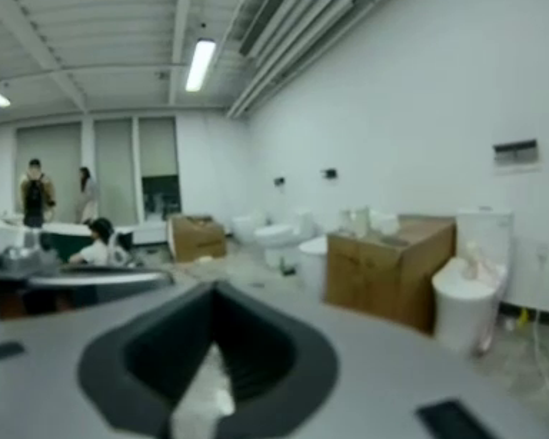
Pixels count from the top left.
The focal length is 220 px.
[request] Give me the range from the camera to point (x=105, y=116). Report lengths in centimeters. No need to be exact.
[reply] ~296cm.
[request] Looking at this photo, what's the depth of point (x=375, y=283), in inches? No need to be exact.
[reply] ~46in.
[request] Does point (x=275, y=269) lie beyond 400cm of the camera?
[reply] No.
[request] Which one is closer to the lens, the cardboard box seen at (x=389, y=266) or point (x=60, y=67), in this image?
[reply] The cardboard box seen at (x=389, y=266).
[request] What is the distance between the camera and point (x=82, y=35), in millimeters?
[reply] ~1190mm.
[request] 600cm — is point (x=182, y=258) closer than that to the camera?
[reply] Yes.
